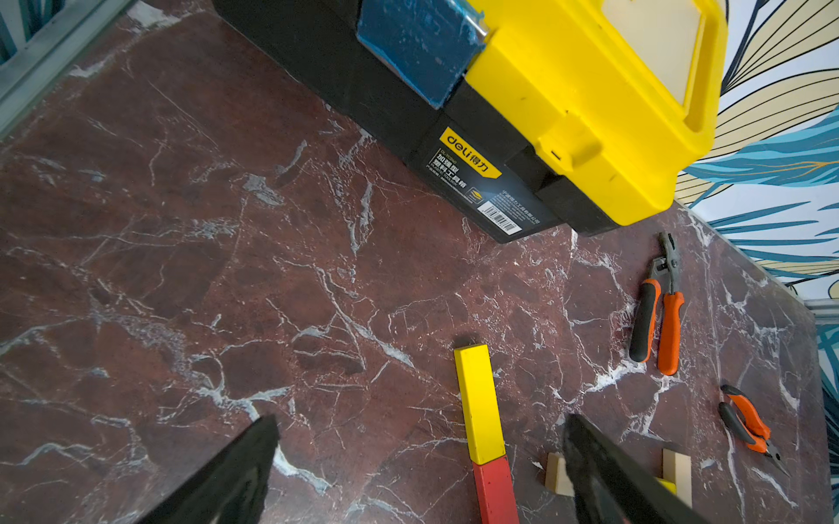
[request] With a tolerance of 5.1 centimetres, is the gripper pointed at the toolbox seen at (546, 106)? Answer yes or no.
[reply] no
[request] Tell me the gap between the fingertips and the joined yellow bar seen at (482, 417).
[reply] 19.0 centimetres
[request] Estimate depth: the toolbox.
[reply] 15.7 centimetres
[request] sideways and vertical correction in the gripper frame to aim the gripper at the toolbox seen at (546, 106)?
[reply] 6.8 centimetres right, 8.7 centimetres up
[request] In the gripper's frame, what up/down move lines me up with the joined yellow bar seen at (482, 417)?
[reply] 14.4 centimetres down
